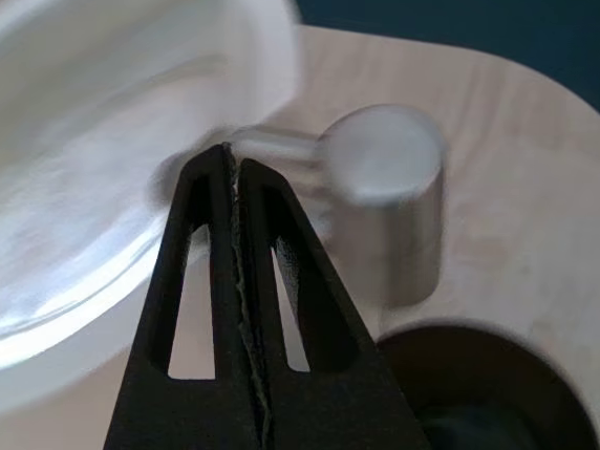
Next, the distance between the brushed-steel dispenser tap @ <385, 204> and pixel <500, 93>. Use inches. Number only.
14.3
